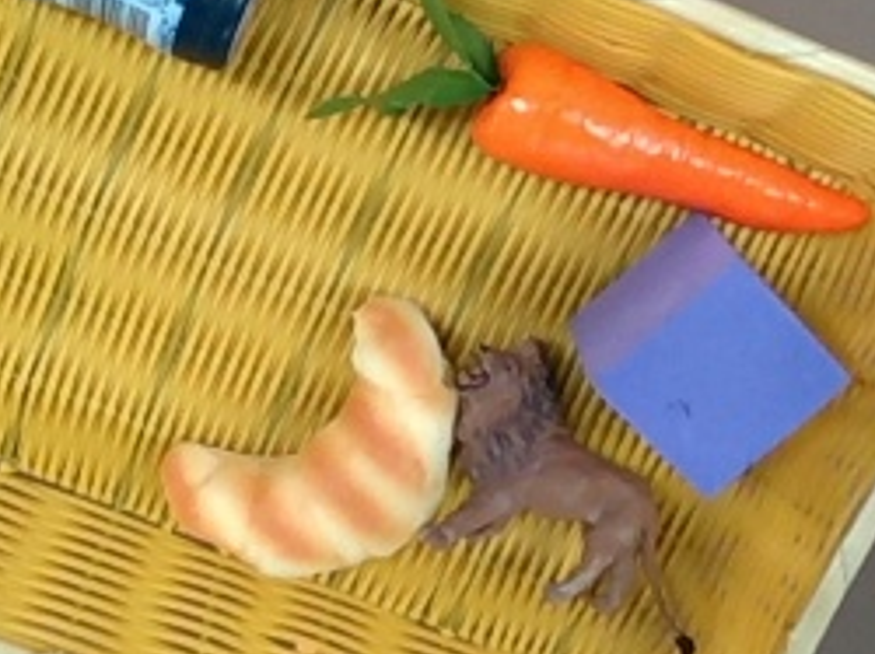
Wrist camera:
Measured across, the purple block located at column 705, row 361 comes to 77 mm.
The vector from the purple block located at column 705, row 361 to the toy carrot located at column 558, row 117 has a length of 92 mm.
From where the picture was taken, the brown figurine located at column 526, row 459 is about 475 mm away.
